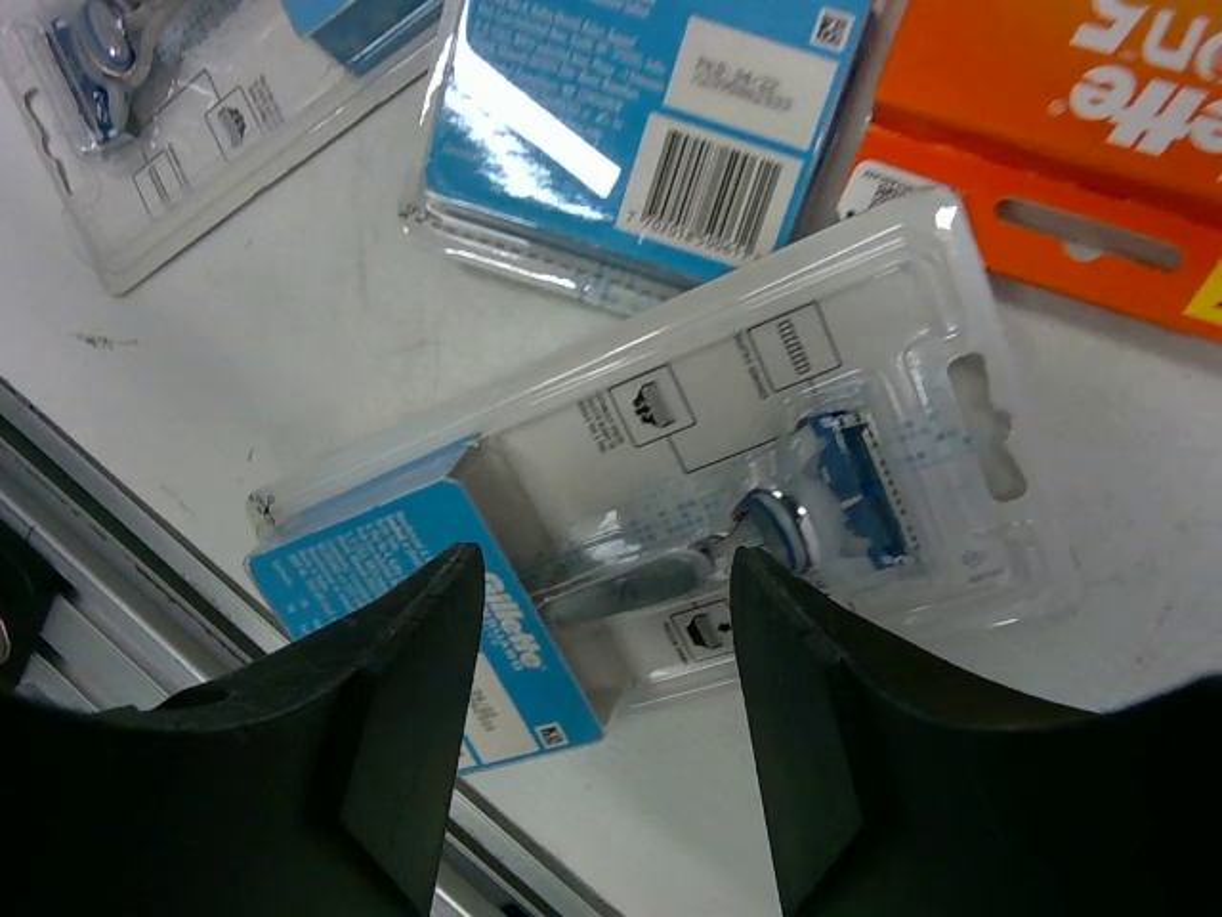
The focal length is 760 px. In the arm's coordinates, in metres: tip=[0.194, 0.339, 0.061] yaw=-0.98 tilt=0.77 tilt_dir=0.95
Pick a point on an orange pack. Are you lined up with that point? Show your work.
Orange pack: pixel (1066, 113)
Going straight down, the gripper lands at: (645, 508)
Error right in the picture ≈ 0.083 m
Error up in the picture ≈ 0.085 m
Picture right, in the arm's axes = (cos(yaw), sin(yaw)) = (cos(-0.98), sin(-0.98)) = (0.557, -0.830)
Picture up, in the arm's axes = (-sin(yaw), cos(yaw)) = (0.830, 0.557)
Move = error right × picture right + error up × picture up = 0.083 × (0.557, -0.830) + 0.085 × (0.830, 0.557) = (0.117, -0.022) m
Target = tip + move = (0.194, 0.339) + (0.117, -0.022) = (0.311, 0.317) m
Length of the move = √(0.117² + (-0.022)²) = 0.119 m
Lined up (within 0.02 m)? 0.119 ≥ 0.02, so no
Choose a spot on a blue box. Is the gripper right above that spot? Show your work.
Blue box: pixel (621, 132)
Going straight down, the gripper lands at: (645, 508)
Error right in the picture ≈ -0.001 m
Error up in the picture ≈ 0.084 m
Picture right, in the arm's axes = (cos(yaw), sin(yaw)) = (cos(-0.98), sin(-0.98)) = (0.557, -0.830)
Picture up, in the arm's axes = (-sin(yaw), cos(yaw)) = (0.830, 0.557)
Move = error right × picture right + error up × picture up = -0.001 × (0.557, -0.830) + 0.084 × (0.830, 0.557) = (0.069, 0.048) m
Target = tip + move = (0.194, 0.339) + (0.069, 0.048) = (0.263, 0.387) m
Length of the move = √(0.069² + 0.048²) = 0.084 m
Lined up (within 0.02 m)? 0.084 ≥ 0.02, so no
